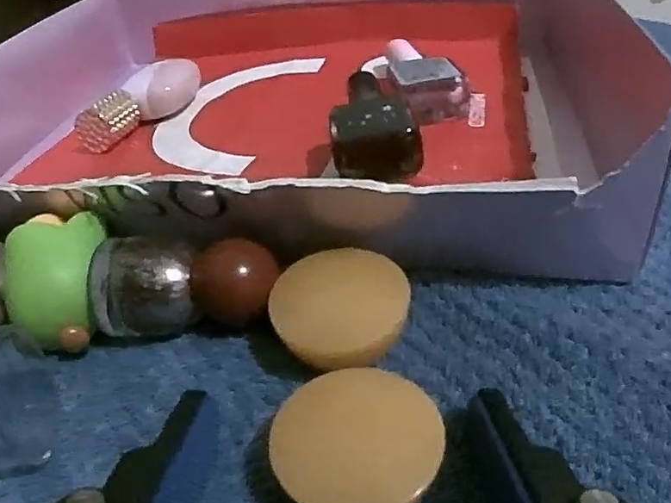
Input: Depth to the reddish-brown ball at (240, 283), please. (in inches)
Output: Roughly 5.7 in from the viewpoint.
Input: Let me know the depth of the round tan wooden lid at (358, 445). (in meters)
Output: It's about 0.106 m away.
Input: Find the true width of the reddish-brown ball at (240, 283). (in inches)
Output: Something like 1.0 in.
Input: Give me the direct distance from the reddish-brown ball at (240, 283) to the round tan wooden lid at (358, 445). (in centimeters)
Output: That's roughly 6.0 cm.
